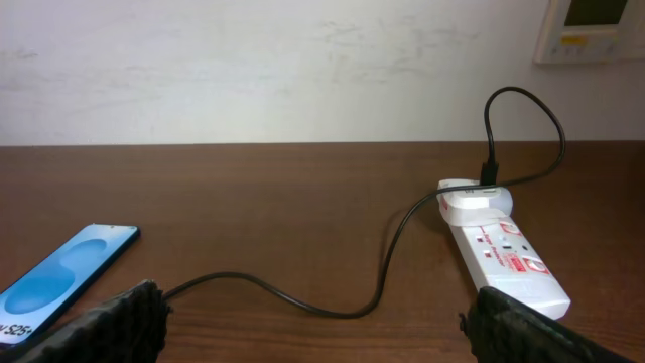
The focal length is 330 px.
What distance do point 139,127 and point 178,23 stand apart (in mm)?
217

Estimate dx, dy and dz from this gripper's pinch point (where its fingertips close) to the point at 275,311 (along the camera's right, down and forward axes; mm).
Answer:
(-40, 84, 201)

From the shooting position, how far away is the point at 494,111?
0.592m

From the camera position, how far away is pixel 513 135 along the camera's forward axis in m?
0.612

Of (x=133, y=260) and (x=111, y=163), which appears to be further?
(x=111, y=163)

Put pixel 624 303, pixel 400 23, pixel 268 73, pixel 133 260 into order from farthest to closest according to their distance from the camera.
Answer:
pixel 268 73, pixel 400 23, pixel 133 260, pixel 624 303

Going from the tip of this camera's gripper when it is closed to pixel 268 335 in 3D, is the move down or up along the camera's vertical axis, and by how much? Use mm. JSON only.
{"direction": "down", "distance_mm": 96}

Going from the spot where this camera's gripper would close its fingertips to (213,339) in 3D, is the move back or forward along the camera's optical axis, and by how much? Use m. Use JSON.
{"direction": "forward", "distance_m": 0.177}

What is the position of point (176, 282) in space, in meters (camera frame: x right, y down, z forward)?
(-0.144, 0.103, 0.329)

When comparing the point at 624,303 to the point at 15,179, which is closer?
the point at 624,303

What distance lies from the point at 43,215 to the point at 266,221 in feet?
1.012

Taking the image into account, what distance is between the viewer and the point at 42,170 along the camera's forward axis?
56.1cm

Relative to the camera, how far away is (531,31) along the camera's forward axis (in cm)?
52.7

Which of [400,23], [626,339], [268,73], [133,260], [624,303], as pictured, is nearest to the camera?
[626,339]

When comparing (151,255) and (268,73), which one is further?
(268,73)

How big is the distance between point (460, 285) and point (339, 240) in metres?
0.134

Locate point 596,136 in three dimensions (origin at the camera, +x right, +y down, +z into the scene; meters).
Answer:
(0.518, -0.082, 0.606)

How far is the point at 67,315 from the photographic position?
296mm

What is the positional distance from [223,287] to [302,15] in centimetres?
43.2

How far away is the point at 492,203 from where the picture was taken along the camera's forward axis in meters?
0.340

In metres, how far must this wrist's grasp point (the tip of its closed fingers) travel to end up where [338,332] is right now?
0.203

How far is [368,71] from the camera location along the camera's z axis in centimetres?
56.6

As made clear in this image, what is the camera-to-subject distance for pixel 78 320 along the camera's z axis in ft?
0.224

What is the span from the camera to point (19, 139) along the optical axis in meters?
0.657

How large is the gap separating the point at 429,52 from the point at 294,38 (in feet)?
0.748

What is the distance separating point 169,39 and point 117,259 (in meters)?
0.381

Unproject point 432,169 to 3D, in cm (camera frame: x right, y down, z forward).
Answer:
(18.2, -1.7, 52.4)
